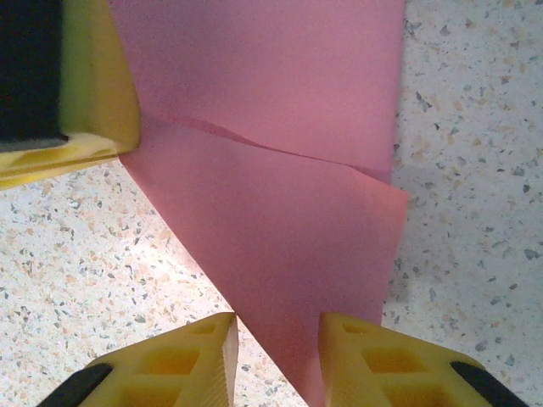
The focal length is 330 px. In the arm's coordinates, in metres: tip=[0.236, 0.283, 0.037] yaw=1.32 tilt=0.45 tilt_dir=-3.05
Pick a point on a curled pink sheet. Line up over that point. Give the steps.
Curled pink sheet: at (293, 231)
Spot straight below the gripper: (288, 302)
Gap right in the image ≈ 0.002 m
Gap up in the image ≈ 0.025 m
Image right, in the arm's axes = (cos(yaw), sin(yaw)) = (cos(1.32), sin(1.32)) = (0.248, 0.969)
Image up, in the arm's axes = (-sin(yaw), cos(yaw)) = (-0.969, 0.248)
Move = gap right · image right + gap up · image up = 0.002 · (0.248, 0.969) + 0.025 · (-0.969, 0.248) = (-0.024, 0.008) m
New position = tip + move = (0.236, 0.283) + (-0.024, 0.008) = (0.212, 0.291) m
Length of the move = √((-0.024)² + 0.008²) = 0.025 m
Lined up already (within 0.02 m)? 0.025 ≥ 0.02, so no
